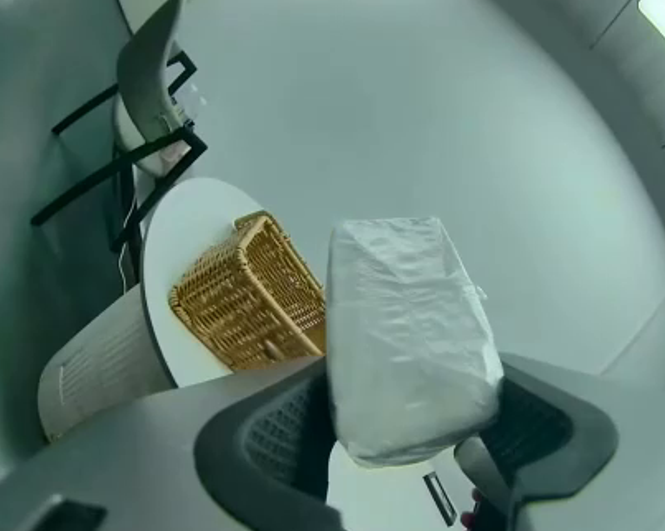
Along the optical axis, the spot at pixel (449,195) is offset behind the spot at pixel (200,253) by 47cm.
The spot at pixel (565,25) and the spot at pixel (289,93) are 171cm apart.
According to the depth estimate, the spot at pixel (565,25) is 65cm from the camera.
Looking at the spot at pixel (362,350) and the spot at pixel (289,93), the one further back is the spot at pixel (289,93).
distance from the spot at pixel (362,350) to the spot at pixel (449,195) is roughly 84cm
